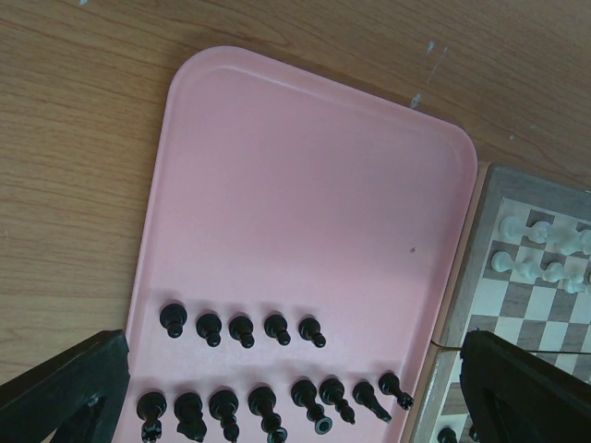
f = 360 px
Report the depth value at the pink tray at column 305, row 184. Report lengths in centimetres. 23.4 cm.
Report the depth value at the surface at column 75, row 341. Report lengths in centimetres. 20.5 cm.
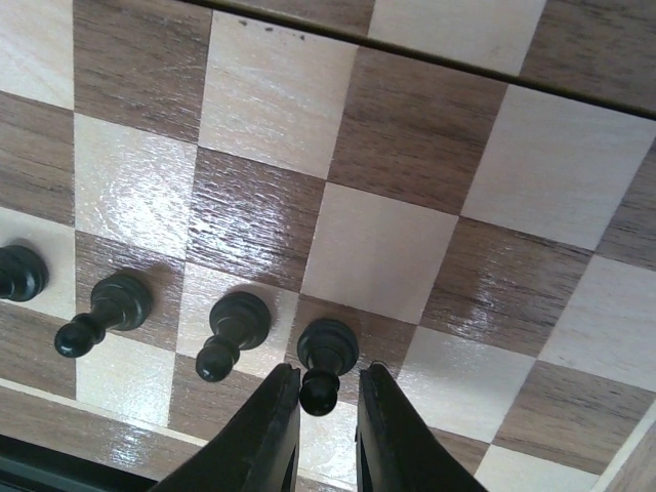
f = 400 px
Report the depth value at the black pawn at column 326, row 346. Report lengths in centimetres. 10.0 cm.
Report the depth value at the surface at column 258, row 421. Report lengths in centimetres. 6.5 cm.
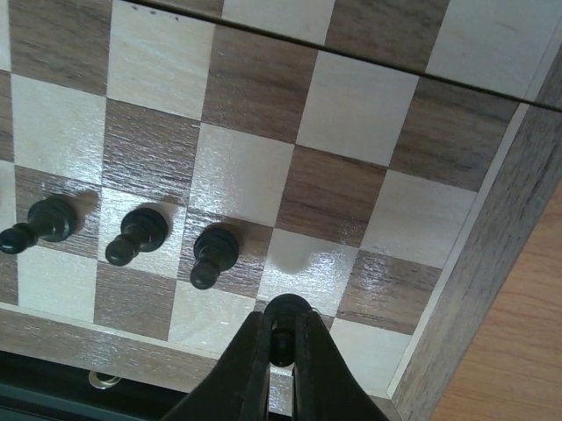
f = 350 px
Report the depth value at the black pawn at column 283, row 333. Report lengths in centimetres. 9.0 cm.
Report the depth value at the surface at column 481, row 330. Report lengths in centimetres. 15.8 cm.
